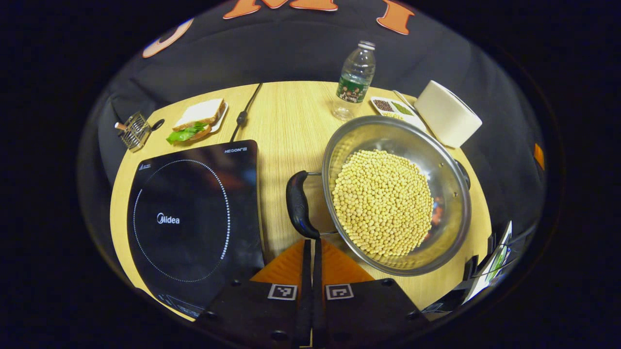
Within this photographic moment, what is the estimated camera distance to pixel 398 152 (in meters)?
0.254

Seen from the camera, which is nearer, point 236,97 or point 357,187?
point 357,187

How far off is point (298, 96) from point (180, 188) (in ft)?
1.244

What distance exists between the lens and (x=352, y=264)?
9.1 cm

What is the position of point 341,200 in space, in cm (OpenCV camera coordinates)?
(4.3, 3.6, 20.2)

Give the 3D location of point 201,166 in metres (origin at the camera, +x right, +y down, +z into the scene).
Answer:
(-0.154, -0.018, 0.182)

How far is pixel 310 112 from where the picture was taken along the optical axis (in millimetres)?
338

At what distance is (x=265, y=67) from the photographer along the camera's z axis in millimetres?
390

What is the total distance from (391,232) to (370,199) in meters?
0.064

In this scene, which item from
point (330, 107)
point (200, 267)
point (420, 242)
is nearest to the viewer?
point (200, 267)

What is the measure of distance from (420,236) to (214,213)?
0.946 ft

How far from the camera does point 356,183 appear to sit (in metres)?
0.220

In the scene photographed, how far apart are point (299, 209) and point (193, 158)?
18.5 centimetres

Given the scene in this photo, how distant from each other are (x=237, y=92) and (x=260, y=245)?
1.591 ft

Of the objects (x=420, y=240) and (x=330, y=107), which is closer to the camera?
(x=420, y=240)

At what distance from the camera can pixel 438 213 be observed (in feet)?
0.651

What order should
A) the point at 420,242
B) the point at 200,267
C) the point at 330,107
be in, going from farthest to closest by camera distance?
1. the point at 330,107
2. the point at 420,242
3. the point at 200,267

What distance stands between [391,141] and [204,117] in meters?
0.375

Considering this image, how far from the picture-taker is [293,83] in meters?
0.430

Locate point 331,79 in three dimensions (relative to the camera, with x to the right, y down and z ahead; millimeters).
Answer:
(84, -431, 485)

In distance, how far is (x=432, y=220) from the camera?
197mm

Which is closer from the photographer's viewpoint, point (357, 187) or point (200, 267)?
point (200, 267)

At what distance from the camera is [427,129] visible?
0.355m
